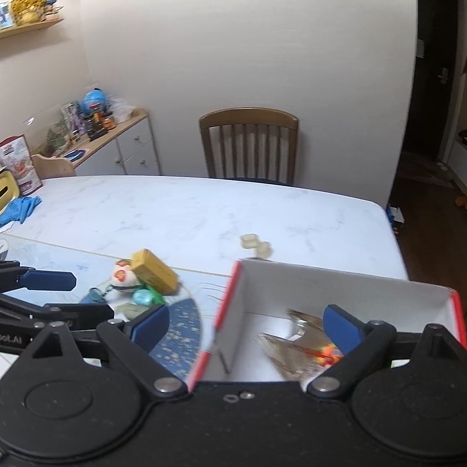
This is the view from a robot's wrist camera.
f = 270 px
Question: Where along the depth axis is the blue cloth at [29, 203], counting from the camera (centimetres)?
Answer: 63.8 cm.

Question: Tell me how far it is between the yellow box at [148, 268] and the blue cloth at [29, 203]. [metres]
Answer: 0.643 m.

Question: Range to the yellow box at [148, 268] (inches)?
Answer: 14.6 in.

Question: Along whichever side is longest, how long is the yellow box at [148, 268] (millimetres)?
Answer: 86 mm.

